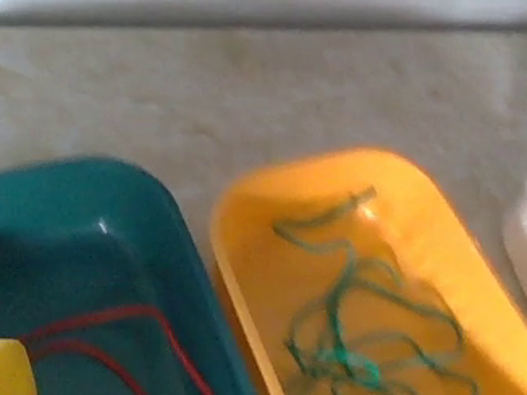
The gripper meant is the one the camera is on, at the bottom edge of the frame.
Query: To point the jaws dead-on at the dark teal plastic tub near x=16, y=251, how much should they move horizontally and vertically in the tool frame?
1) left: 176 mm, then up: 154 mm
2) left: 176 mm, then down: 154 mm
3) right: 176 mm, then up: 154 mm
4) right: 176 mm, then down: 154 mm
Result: 2)
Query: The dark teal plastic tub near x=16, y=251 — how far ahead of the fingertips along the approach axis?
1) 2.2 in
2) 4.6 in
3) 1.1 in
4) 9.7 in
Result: 4)
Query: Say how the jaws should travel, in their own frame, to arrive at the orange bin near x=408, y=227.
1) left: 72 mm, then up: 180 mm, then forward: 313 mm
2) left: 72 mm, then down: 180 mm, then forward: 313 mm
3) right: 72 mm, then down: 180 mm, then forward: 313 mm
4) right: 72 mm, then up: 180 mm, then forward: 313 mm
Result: 3)
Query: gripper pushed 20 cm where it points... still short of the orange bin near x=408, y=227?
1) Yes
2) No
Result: 1)
